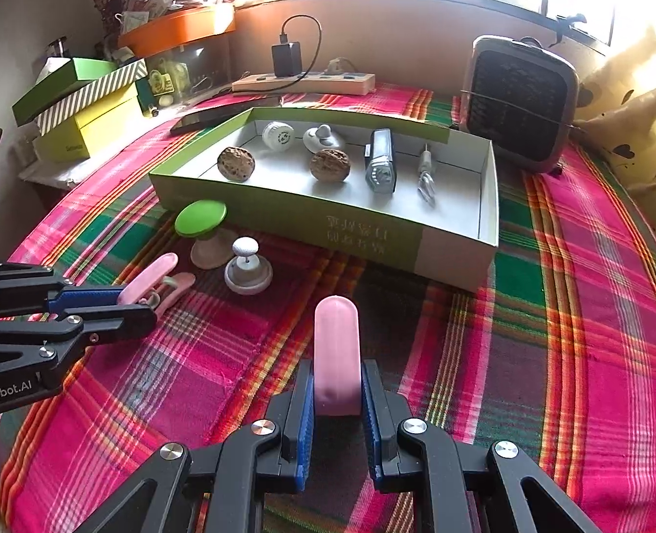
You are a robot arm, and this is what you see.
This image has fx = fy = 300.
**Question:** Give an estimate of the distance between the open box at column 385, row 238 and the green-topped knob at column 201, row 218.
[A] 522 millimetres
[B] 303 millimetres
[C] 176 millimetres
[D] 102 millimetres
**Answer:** [D]

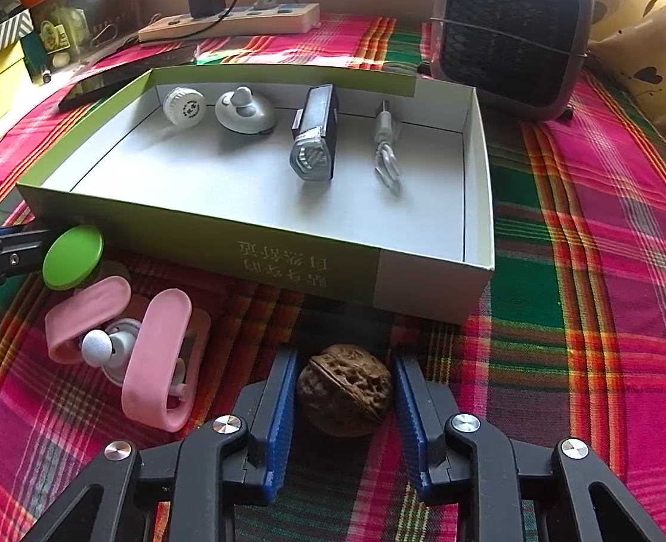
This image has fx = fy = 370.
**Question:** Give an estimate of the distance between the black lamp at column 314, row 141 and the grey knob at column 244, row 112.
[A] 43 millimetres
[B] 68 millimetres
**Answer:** [B]

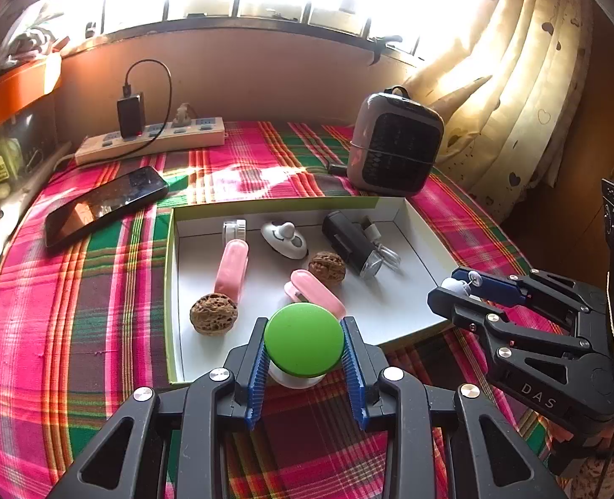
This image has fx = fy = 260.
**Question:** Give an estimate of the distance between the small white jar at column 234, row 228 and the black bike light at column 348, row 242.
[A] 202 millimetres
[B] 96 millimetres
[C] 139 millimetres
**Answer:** [B]

